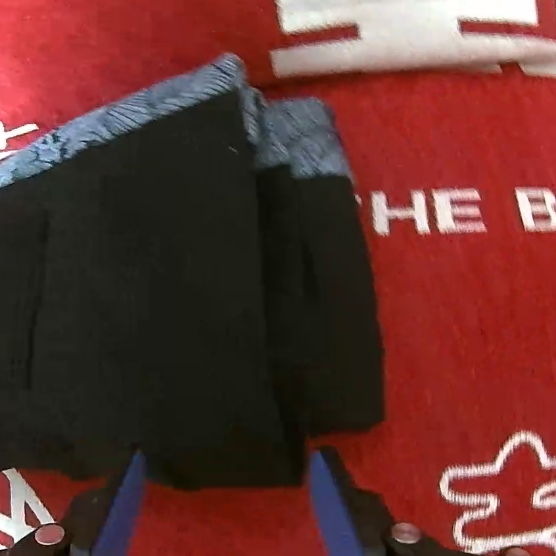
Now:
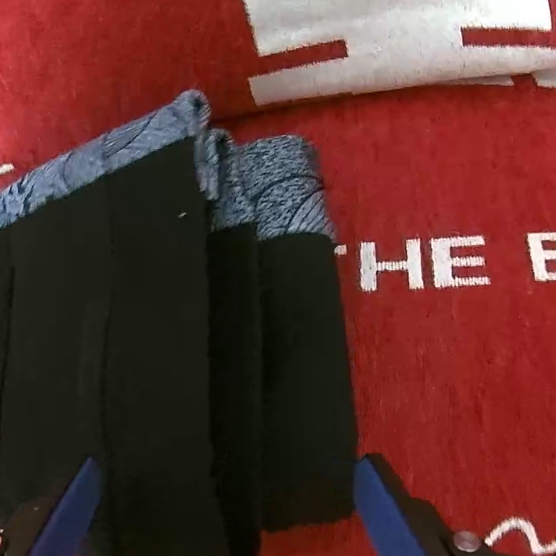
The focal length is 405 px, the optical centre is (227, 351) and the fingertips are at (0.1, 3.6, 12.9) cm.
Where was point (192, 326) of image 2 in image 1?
[245, 247]
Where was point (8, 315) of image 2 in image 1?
[41, 257]
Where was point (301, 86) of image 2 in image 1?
[318, 62]
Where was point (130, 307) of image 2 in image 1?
[181, 236]
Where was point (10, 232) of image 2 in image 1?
[44, 179]
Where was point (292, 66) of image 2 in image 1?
[311, 44]
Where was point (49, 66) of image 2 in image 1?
[84, 32]
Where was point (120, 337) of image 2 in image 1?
[170, 265]
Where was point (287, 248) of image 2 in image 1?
[320, 187]
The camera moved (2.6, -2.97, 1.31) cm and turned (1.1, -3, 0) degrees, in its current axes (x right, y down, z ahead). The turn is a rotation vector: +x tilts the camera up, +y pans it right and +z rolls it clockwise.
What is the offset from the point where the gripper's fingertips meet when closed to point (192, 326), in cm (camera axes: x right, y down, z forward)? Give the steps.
Same point in image 1: (245, 247)
Lens distortion: small
Without the rotation = (245, 247) rotated by (-1.1, 3, 0) degrees = (266, 255)
Disparity in x = 266 - 192 = 74 px
Pixels from centre = 266 - 227 = 39 px
Depth = (focal length * move right - pixels from centre * move ahead) / disparity = (405 * 2.6 - 39 * 1.31) / 74 = (1053 - 51.09) / 74 = 1001.91 / 74 = 13.5 cm
Right of the camera = (x - centre x) * depth / focal length = (192 - 227) * 13.5 / 405 = -1.2 cm
Down from the camera = (y - centre y) * depth / focal length = (326 - 351) * 13.5 / 405 = -0.8 cm
Offset = (right, down, depth) - fingertips = (-1.2, -0.8, 13.5) - (0.1, 3.6, 12.9) = (-1.3, -4.4, 0.6) cm
Between the fingers? no
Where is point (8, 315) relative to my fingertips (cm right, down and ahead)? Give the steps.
Same point in image 1: (41, 257)
Lens distortion: too large to triangulate
Estimated depth ~ 18.8 cm
Right of the camera ~ -11.4 cm
Down from the camera ~ -1.9 cm
Offset = (right, down, depth) - fingertips = (-11.4, -1.9, 18.8) - (0.1, 3.6, 12.9) = (-11.5, -5.5, 5.9) cm
Between the fingers? no
